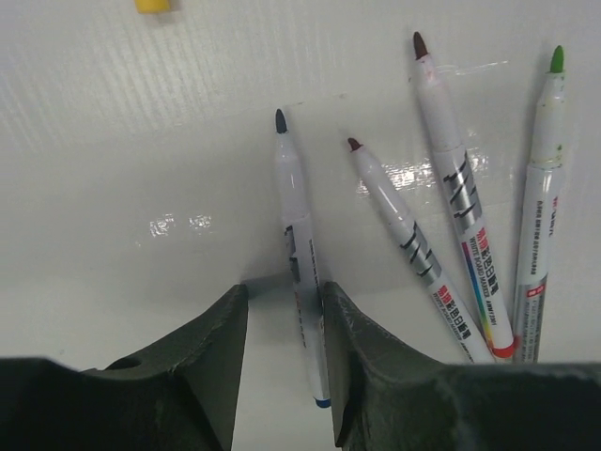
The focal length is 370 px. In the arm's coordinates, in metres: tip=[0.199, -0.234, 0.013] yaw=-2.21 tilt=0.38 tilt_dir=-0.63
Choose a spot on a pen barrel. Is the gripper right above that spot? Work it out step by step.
Pen barrel: pixel (543, 182)
Spot straight below the gripper: (285, 289)
Gap right in the image ~ 0.087 m
Gap up in the image ~ 0.049 m
Image right, in the arm's axes = (cos(yaw), sin(yaw)) = (cos(-2.21), sin(-2.21)) = (-0.597, -0.803)
Image up, in the arm's axes = (-sin(yaw), cos(yaw)) = (0.803, -0.597)
Move = gap right * image right + gap up * image up = 0.087 * (-0.597, -0.803) + 0.049 * (0.803, -0.597) = (-0.013, -0.099) m
New position = tip + move = (0.199, -0.234) + (-0.013, -0.099) = (0.186, -0.333) m
Distance to move = sqrt((-0.013)**2 + (-0.099)**2) = 0.100 m
Lined up (within 0.02 m)? 0.100 >= 0.02, so no
